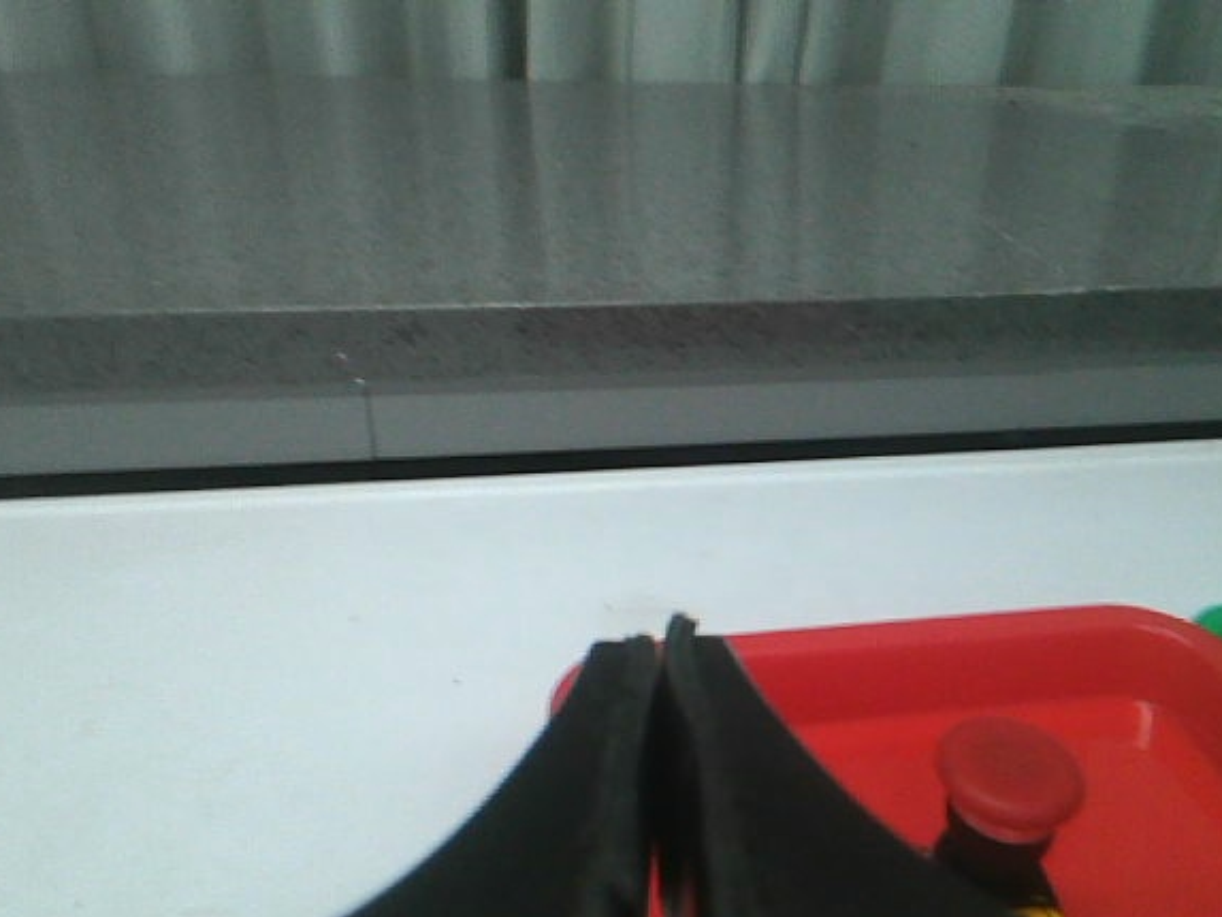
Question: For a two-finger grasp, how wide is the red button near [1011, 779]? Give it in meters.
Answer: 0.036 meters

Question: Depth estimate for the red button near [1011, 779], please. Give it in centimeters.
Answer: 27.8 centimeters

